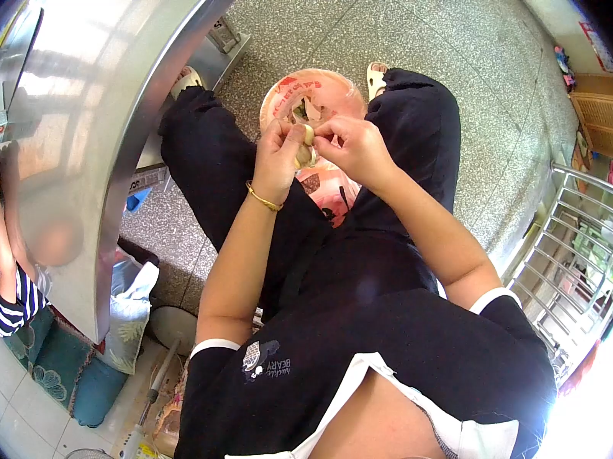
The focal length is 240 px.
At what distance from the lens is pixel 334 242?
0.384 m

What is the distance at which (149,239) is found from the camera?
2.827 ft

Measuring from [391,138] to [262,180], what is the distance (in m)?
0.279

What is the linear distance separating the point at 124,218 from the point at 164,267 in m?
0.295

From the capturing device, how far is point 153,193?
2.634 ft

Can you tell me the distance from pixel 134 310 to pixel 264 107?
74.7 centimetres

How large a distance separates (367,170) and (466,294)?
202 millimetres

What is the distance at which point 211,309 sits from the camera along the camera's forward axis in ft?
0.986

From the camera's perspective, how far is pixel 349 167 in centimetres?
27.8

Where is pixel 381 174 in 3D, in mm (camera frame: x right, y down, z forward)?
(91, -66, 271)

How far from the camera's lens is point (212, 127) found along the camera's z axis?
0.319 m

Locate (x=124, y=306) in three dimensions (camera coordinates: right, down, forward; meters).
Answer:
(-0.595, 0.247, 0.574)

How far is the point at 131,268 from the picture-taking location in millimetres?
650

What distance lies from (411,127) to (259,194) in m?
0.306

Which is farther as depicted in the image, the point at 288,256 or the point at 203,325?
the point at 288,256

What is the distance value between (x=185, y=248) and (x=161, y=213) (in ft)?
0.589

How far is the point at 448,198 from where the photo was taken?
0.371m

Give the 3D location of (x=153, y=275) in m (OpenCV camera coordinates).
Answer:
(-0.562, 0.164, 0.725)

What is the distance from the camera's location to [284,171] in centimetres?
28.7
